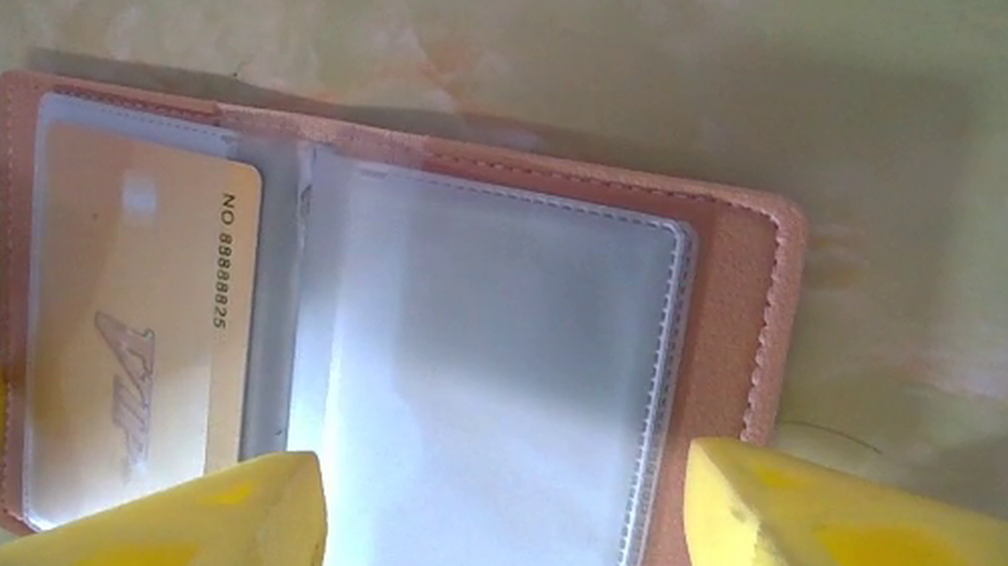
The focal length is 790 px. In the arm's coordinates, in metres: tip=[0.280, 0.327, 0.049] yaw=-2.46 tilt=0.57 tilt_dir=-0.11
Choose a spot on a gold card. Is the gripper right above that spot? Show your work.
Gold card: pixel (145, 242)
Spot straight below the gripper: (580, 405)
Offset right in the image ≈ -0.081 m
Offset up in the image ≈ 0.023 m
Image right, in the arm's axes = (cos(yaw), sin(yaw)) = (cos(-2.46), sin(-2.46)) = (-0.777, -0.630)
Image up, in the arm's axes = (-sin(yaw), cos(yaw)) = (0.630, -0.777)
Move = offset right · image right + offset up · image up = -0.081 · (-0.777, -0.630) + 0.023 · (0.630, -0.777) = (0.077, 0.033) m
New position = tip + move = (0.280, 0.327) + (0.077, 0.033) = (0.357, 0.360) m
Length of the move = √(0.077² + 0.033²) = 0.084 m
Lined up (within 0.02 m)? 0.084 ≥ 0.02, so no
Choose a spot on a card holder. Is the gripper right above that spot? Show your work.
Card holder: pixel (504, 335)
Spot straight below the gripper: (580, 405)
Offset right in the image ≈ -0.012 m
Offset up in the image ≈ 0.009 m
Image right, in the arm's axes = (cos(yaw), sin(yaw)) = (cos(-2.46), sin(-2.46)) = (-0.777, -0.630)
Image up, in the arm's axes = (-sin(yaw), cos(yaw)) = (0.630, -0.777)
Move = offset right · image right + offset up · image up = -0.012 · (-0.777, -0.630) + 0.009 · (0.630, -0.777) = (0.015, 0.001) m
New position = tip + move = (0.280, 0.327) + (0.015, 0.001) = (0.295, 0.328) m
Length of the move = √(0.015² + 0.001²) = 0.015 m
Lined up (within 0.02 m)? 0.015 < 0.02, so yes
